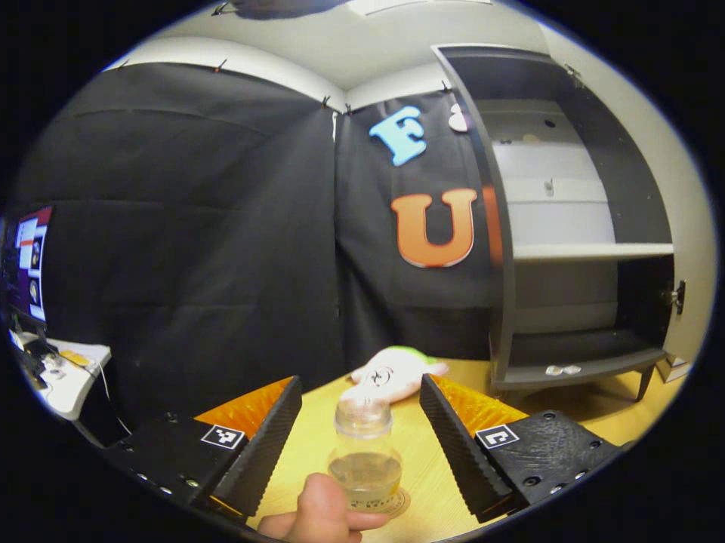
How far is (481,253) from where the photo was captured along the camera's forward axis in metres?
0.71

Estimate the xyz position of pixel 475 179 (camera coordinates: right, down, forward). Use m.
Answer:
(0.407, -0.379, 0.751)

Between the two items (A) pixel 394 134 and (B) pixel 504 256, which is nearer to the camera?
(B) pixel 504 256

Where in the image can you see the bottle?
(365,460)

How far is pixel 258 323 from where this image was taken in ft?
2.59

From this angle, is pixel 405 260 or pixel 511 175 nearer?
pixel 511 175

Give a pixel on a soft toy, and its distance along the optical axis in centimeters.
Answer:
[391, 374], 45.4 centimeters

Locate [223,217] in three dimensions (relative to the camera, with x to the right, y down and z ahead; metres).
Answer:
(-0.479, -0.212, 0.719)

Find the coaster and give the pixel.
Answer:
[393,503]

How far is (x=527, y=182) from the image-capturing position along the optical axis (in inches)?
18.47

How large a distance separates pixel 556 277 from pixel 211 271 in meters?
0.99

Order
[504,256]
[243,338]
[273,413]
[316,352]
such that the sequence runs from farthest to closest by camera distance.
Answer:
1. [316,352]
2. [243,338]
3. [504,256]
4. [273,413]

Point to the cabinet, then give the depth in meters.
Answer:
(569, 249), 0.225 meters

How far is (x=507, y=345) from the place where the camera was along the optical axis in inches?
10.59

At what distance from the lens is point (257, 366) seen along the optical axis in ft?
2.51

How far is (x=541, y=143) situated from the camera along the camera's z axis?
1.436ft

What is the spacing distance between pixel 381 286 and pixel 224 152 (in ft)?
2.73

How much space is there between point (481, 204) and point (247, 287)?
2.851ft

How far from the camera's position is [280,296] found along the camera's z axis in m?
0.85

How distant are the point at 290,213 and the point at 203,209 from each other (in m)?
0.34

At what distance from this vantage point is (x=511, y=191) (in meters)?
0.49
